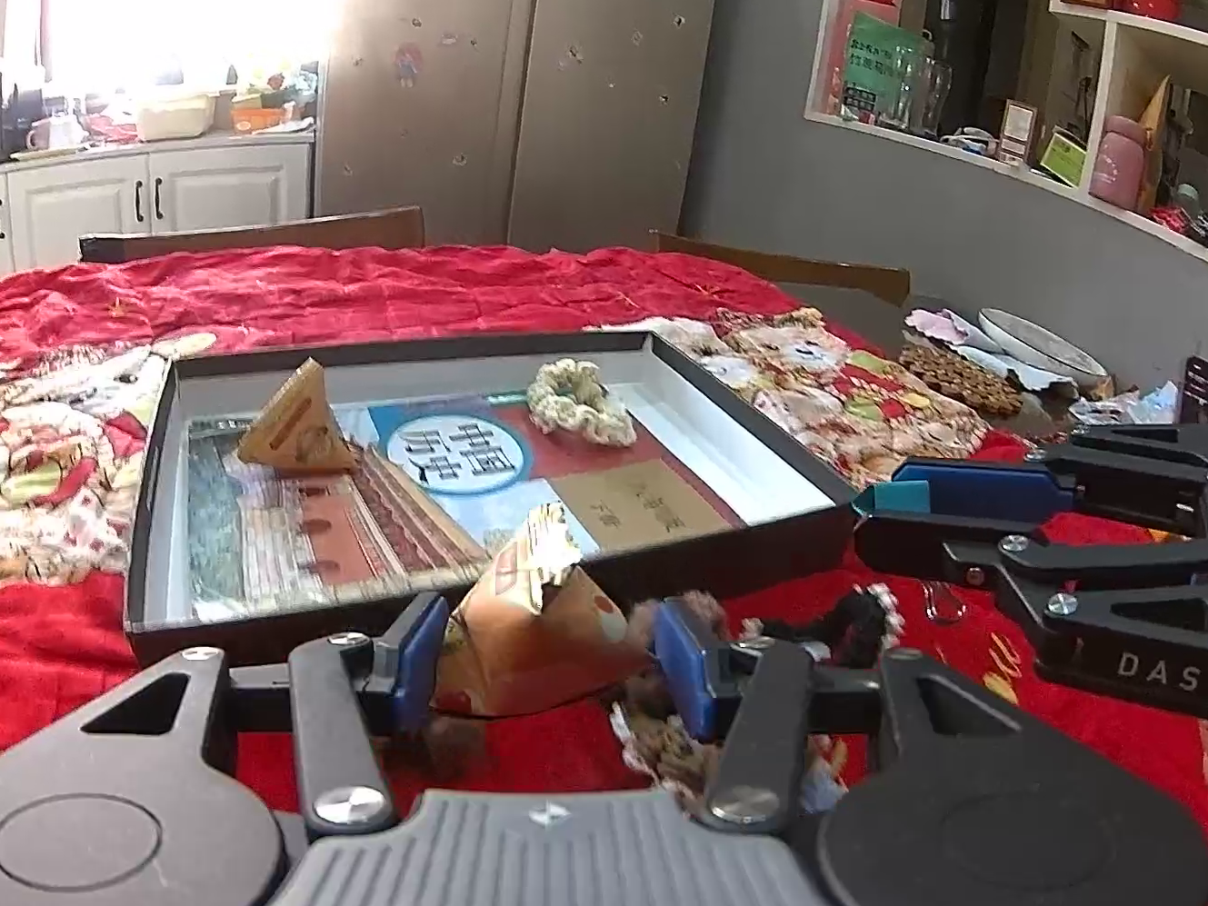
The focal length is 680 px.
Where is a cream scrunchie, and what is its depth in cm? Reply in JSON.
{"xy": [582, 401], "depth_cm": 40.5}
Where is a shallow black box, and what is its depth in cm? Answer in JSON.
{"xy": [286, 623], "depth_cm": 20.0}
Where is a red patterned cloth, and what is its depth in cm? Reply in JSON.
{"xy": [14, 660], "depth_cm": 19.4}
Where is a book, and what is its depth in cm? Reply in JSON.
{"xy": [459, 451], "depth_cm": 36.1}
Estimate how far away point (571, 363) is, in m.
0.41
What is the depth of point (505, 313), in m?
0.56
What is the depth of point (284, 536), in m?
0.28
